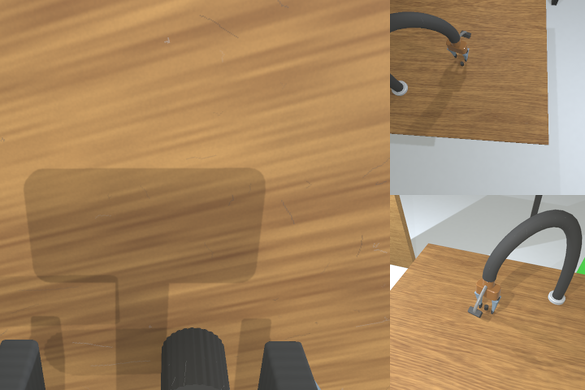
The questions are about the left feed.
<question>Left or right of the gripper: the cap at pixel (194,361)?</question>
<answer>right</answer>
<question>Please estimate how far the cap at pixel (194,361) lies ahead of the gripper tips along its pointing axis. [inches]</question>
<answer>0.5</answer>
